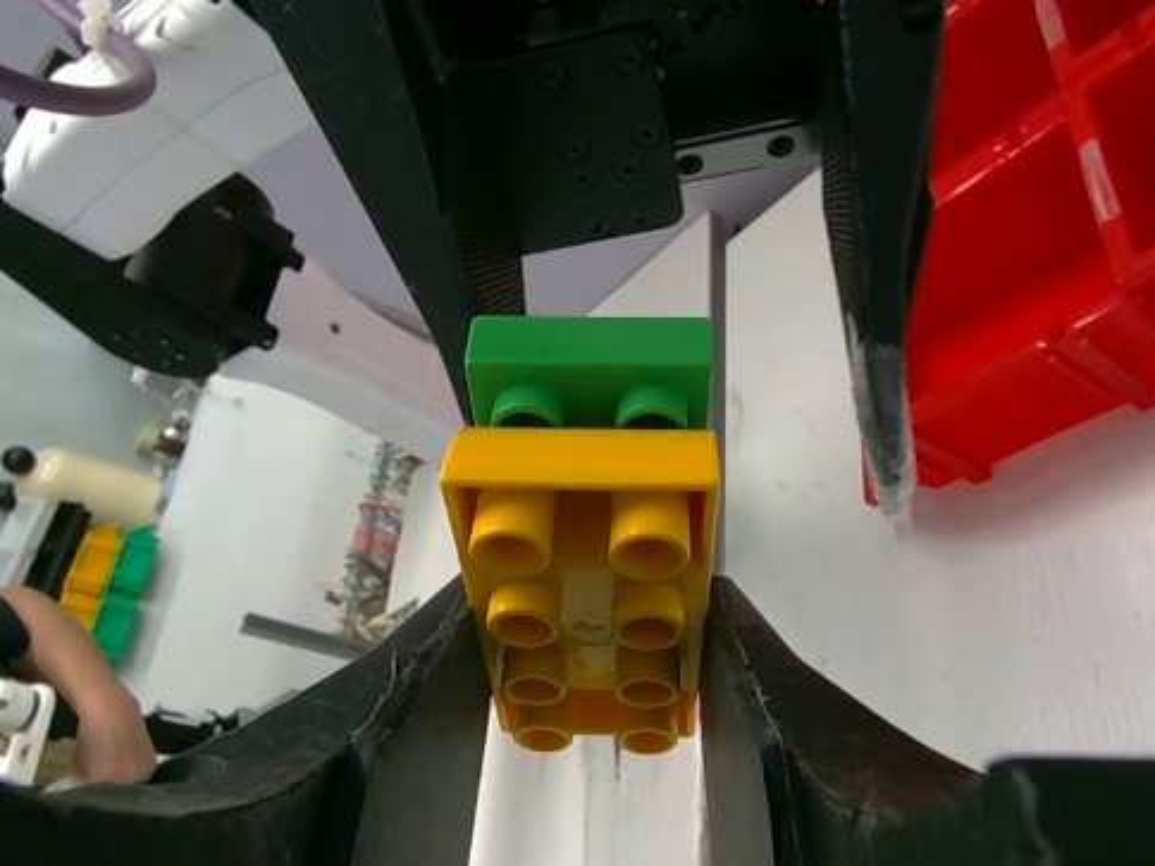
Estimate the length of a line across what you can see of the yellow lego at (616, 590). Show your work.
True size ≈ 3.0 cm
Edge pixels: (467, 588), (708, 592)
Apparent size = √((708 − 467)² + (592 − 588)²) = 241 px
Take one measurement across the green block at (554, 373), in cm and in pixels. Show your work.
True size ≈ 3.0 cm
Edge pixels: (468, 373), (709, 373)
Apparent size = 709 − 468 = 241 px
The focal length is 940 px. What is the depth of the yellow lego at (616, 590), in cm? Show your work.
Depth = focal length × true size ÷ apparent size = 940 × 3.0 ÷ 241 = 11.7 cm
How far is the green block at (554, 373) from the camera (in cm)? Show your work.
Depth = focal length × true size ÷ apparent size = 940 × 3.0 ÷ 241 = 11.7 cm
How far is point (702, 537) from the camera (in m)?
0.112
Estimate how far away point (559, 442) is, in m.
0.108
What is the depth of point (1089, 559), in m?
0.419
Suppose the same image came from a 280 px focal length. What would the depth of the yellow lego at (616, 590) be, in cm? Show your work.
Depth = focal length × true size ÷ apparent size = 280 × 3.0 ÷ 241 = 3.5 cm
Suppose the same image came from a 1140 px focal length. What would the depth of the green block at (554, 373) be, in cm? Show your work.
Depth = focal length × true size ÷ apparent size = 1140 × 3.0 ÷ 241 = 14.2 cm
